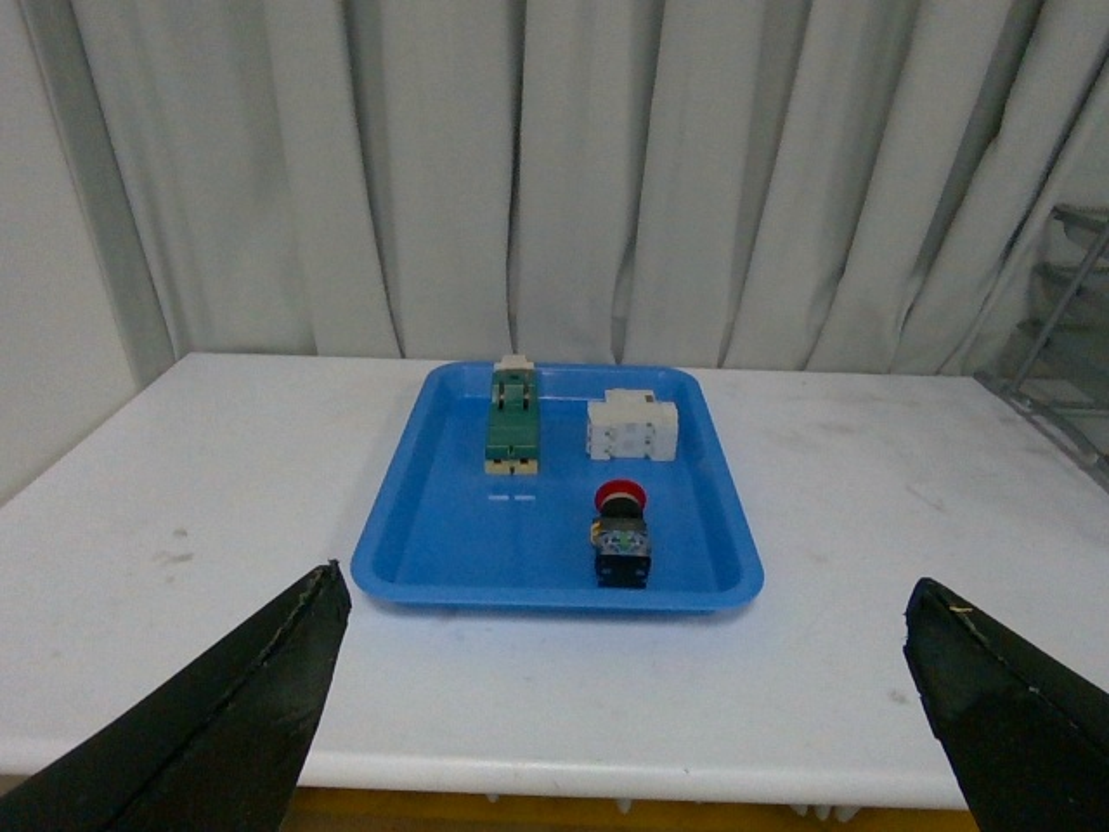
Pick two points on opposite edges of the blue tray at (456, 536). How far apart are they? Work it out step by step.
Physical span ≈ 26.0 cm
Edge pixels: (384, 482), (735, 492)
Span in the image = sqrt((735 - 384)^2 + (492 - 482)^2) = 351 px
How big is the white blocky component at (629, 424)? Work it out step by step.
Physical span ≈ 7.3 cm
Edge pixels: (590, 424), (676, 424)
Span in the image = 676 - 590 = 86 px
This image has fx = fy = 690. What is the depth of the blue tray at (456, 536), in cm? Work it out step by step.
Depth = focal length * physical span / span in the image = 690 * 26.0 / 351 = 51.1 cm
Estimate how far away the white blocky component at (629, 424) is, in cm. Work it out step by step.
Depth = focal length * physical span / span in the image = 690 * 7.3 / 86 = 58.6 cm
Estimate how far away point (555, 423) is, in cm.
64.9
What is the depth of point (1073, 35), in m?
0.545
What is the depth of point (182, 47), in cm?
57.4
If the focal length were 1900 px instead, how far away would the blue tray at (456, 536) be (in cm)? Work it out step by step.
Depth = focal length * physical span / span in the image = 1900 * 26.0 / 351 = 140.7 cm
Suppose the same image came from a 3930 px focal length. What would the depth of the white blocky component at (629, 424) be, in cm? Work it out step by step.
Depth = focal length * physical span / span in the image = 3930 * 7.3 / 86 = 333.6 cm
